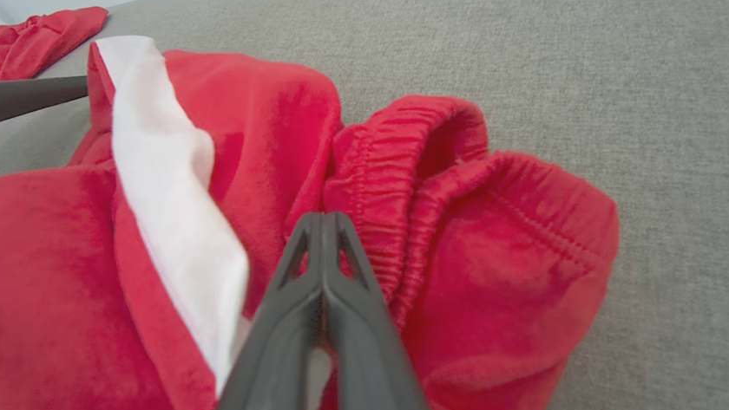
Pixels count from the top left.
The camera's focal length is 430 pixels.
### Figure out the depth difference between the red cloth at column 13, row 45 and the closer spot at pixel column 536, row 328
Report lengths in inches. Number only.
10.4

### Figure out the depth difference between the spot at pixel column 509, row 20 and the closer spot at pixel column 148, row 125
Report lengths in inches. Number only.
2.9

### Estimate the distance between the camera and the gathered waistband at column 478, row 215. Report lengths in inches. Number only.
4.2

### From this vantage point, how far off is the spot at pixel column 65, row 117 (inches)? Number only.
10.9

